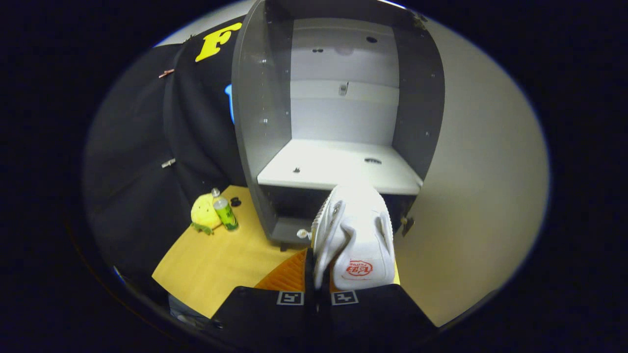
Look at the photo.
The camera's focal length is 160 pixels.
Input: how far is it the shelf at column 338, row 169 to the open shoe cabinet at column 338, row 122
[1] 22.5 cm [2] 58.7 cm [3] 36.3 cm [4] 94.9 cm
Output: [1]
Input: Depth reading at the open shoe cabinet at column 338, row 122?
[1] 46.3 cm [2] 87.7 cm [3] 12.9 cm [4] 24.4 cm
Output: [1]
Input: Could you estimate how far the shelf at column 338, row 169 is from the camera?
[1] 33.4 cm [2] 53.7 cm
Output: [1]
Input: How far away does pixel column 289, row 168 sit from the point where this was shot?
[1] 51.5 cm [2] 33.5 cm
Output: [2]
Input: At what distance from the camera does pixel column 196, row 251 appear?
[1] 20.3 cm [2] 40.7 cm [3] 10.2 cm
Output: [2]
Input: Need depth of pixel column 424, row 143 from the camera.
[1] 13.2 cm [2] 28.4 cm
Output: [2]
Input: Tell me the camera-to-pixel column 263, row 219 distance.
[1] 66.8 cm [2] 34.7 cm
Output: [2]
